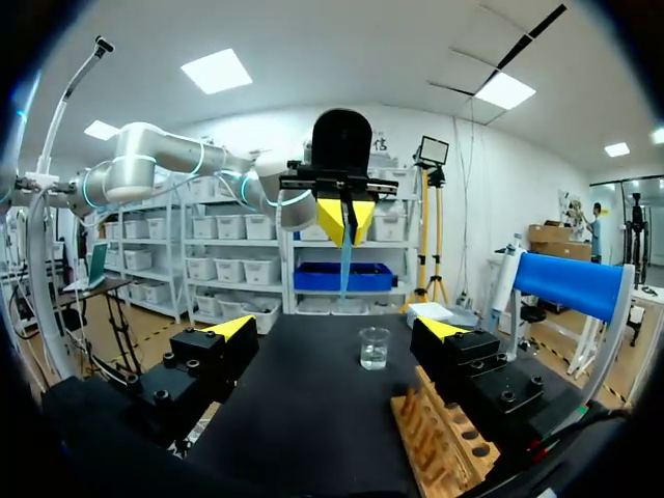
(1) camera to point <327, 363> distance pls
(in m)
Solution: 0.45
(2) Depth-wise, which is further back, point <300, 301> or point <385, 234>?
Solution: point <300, 301>
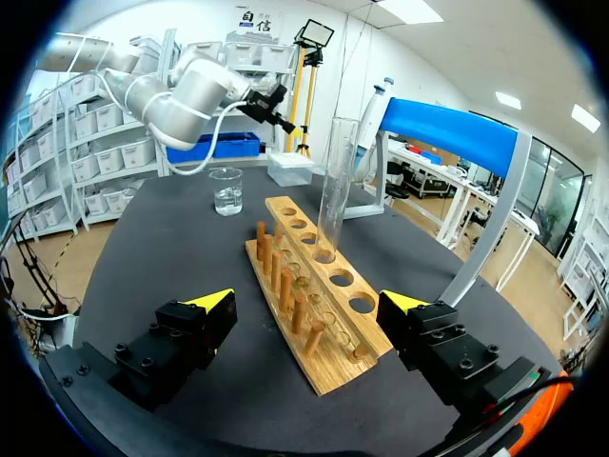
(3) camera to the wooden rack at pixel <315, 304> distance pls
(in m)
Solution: 0.22
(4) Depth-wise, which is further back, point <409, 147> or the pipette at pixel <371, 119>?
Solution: point <409, 147>
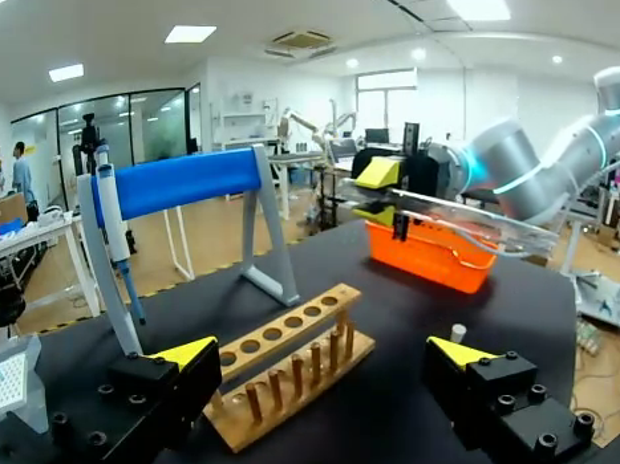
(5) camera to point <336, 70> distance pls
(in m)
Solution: 5.58
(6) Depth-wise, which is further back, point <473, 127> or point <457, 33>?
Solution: point <473, 127>
